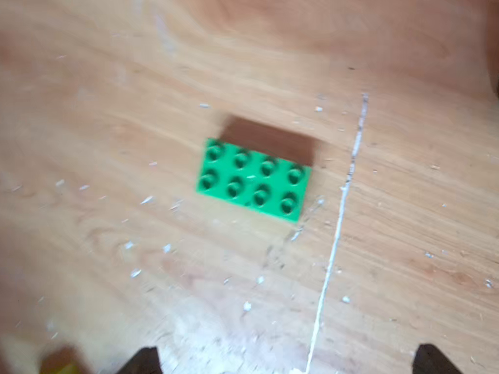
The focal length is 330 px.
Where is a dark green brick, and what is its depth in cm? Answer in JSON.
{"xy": [254, 180], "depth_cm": 19.1}
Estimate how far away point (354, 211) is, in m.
0.204
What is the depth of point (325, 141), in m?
0.205
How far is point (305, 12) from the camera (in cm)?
20.5
